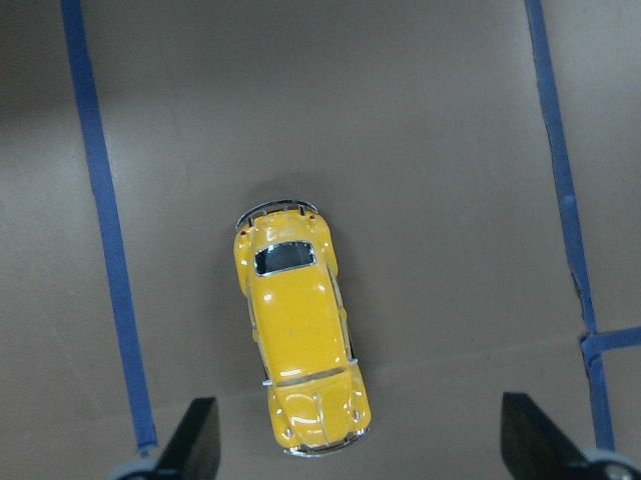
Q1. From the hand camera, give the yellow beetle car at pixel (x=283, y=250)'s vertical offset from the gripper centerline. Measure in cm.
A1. Jog 4.7 centimetres up.

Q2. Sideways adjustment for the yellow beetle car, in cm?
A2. My estimate is 2.9 centimetres to the left.

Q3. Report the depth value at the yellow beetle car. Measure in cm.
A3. The yellow beetle car sits about 21.1 centimetres away.

